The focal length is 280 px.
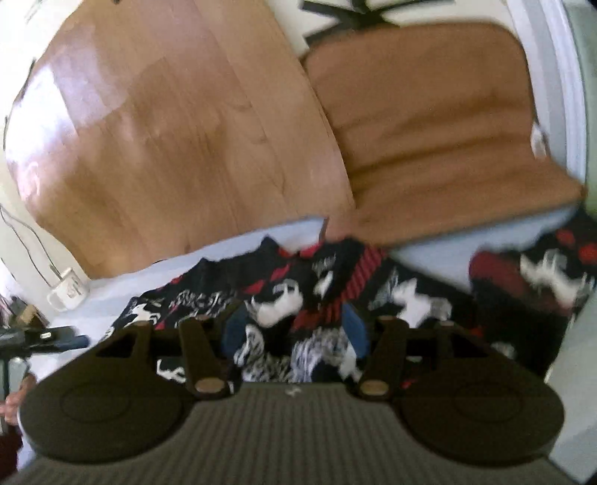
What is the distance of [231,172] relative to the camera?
37.4 cm

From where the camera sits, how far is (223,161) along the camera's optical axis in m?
0.366

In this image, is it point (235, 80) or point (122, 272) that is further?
point (122, 272)

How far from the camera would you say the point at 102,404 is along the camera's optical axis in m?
0.041

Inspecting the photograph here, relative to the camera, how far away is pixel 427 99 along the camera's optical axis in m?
0.251

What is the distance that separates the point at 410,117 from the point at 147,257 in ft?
1.796

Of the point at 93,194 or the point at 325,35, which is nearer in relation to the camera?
the point at 325,35

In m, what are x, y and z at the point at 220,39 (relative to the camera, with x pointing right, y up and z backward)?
(-0.094, 0.249, -0.262)

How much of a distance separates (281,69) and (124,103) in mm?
256

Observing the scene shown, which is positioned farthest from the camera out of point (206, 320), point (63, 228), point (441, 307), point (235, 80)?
point (63, 228)

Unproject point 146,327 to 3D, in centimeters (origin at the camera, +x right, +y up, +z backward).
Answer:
(-5.2, -2.9, -8.3)

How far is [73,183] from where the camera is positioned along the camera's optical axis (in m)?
0.445

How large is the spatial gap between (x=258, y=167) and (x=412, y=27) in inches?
10.34

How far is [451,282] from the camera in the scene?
0.195 metres

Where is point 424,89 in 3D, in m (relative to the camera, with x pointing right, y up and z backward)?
(0.138, 0.169, -0.246)

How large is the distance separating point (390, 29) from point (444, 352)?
30.6cm

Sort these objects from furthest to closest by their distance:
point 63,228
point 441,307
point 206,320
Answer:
point 63,228 → point 441,307 → point 206,320

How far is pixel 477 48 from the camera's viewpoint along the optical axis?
7.91 inches

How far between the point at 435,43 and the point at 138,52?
1.259ft

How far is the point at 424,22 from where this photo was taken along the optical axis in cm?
20.3

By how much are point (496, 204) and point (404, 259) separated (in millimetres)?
114

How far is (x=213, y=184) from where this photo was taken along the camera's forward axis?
1.289 feet

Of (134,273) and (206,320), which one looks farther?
(134,273)
